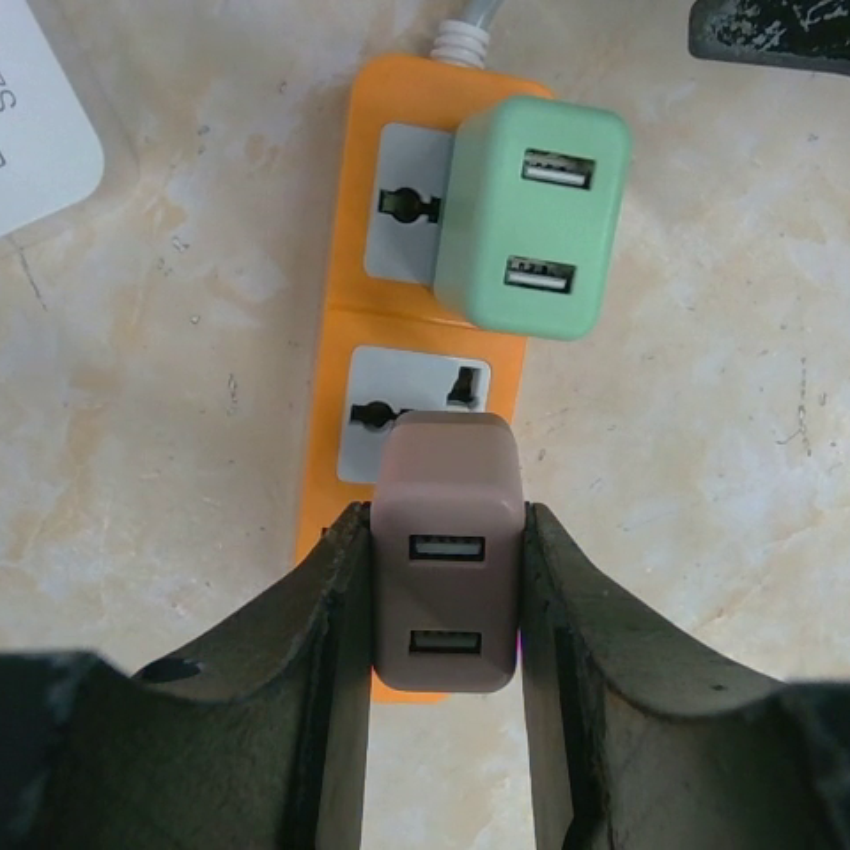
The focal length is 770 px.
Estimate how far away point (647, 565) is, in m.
0.243
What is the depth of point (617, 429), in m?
0.228
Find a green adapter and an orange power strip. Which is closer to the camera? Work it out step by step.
Green adapter: pixel (539, 149), depth ≈ 12.8 cm
Orange power strip: pixel (418, 92), depth ≈ 16.5 cm
Compare the depths: 12.8 < 16.5
Closer: green adapter
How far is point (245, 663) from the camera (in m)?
0.076
